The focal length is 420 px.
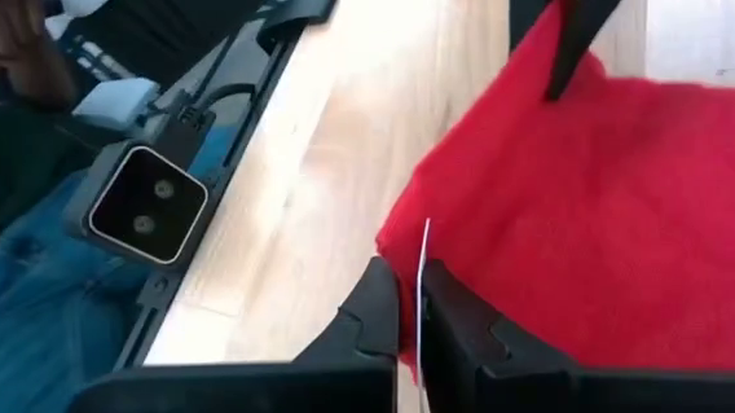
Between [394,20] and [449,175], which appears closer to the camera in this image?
[449,175]

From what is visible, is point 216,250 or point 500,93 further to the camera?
point 216,250

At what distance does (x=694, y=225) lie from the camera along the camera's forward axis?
117 millimetres

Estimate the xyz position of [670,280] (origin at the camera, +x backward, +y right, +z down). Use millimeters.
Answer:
(-114, 84, 20)

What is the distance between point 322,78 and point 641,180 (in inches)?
6.57

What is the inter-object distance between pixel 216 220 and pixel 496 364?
19.0 centimetres

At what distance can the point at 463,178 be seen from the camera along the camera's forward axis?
0.379ft

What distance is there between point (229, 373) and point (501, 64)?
176mm

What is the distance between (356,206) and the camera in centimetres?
18.1

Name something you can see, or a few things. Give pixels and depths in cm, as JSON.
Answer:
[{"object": "small white tag", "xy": [419, 298], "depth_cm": 9.0}]

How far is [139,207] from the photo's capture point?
187mm

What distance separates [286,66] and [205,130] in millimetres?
69

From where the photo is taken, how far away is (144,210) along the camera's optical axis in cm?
18.9

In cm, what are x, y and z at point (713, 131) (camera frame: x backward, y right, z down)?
(-12.4, 10.5, -2.3)

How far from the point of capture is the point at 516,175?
131 mm

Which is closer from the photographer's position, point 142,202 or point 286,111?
point 142,202

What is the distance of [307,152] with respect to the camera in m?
0.21

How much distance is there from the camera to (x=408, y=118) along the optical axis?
7.50 inches
